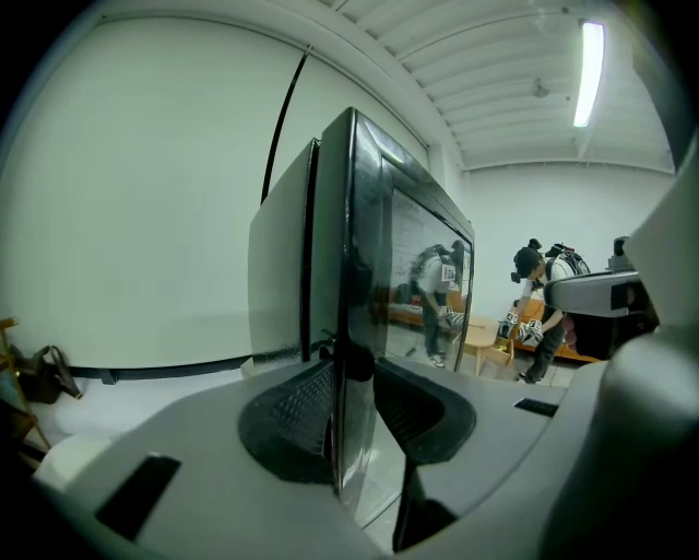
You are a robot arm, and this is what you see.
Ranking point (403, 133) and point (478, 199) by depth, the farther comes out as point (478, 199).
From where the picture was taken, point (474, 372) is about 100.1 centimetres away.
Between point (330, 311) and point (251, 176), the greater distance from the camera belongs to point (251, 176).
